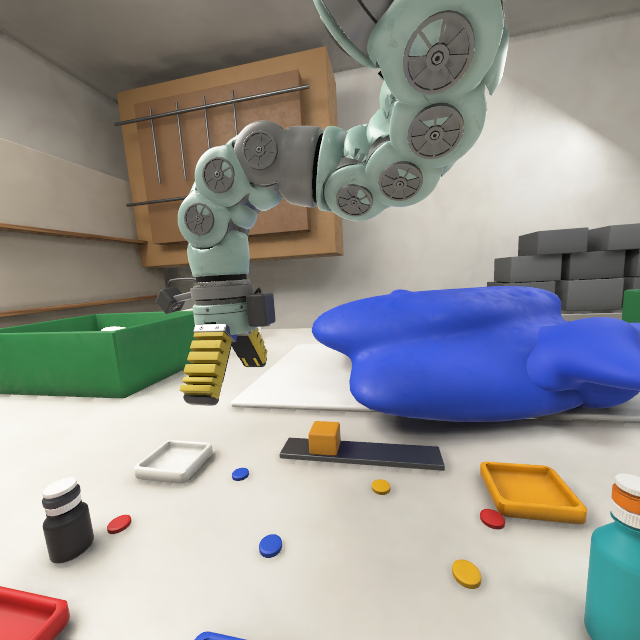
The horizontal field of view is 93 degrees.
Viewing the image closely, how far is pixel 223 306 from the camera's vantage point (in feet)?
1.05

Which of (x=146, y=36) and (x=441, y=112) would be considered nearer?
(x=441, y=112)

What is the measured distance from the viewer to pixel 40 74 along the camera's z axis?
7.149 feet

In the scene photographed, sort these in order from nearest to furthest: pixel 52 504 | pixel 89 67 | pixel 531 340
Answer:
pixel 52 504 < pixel 531 340 < pixel 89 67

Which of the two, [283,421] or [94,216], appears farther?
[94,216]

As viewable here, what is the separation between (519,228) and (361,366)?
2.52 metres

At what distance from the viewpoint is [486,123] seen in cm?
238.9

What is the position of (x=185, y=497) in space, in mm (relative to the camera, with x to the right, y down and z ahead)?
(-205, 271, 459)

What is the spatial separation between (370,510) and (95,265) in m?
2.54

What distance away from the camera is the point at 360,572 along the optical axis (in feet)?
1.08

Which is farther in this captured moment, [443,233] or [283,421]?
[443,233]

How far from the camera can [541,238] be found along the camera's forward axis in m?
1.79

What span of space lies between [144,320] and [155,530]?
1.15 meters

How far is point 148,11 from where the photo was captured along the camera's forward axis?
1876 millimetres

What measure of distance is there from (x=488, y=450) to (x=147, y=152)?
9.307 ft

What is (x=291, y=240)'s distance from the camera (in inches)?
89.96

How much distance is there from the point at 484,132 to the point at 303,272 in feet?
6.11

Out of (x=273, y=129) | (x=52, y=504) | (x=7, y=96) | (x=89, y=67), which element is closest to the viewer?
(x=273, y=129)

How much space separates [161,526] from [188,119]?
8.554 ft

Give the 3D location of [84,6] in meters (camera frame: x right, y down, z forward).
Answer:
(-1.420, -1.891, 1.818)

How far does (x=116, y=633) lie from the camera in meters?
0.28

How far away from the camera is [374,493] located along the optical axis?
445 mm

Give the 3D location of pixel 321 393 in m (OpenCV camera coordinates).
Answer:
(0.004, 0.191, 0.782)
